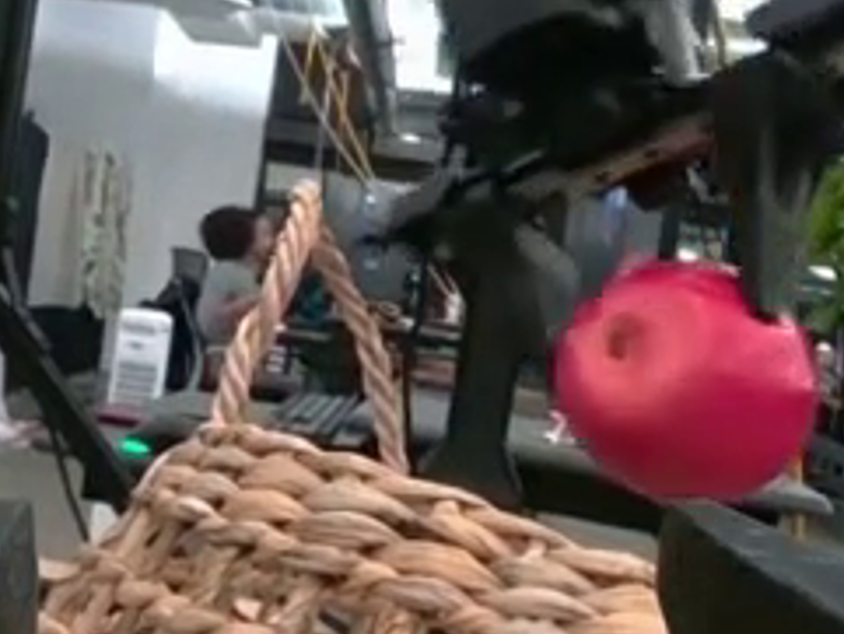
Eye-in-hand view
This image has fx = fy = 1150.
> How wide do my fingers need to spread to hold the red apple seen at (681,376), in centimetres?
8.0 centimetres.
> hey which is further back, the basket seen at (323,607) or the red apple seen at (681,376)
The red apple.
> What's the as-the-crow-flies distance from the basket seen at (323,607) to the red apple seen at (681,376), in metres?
0.170 metres.
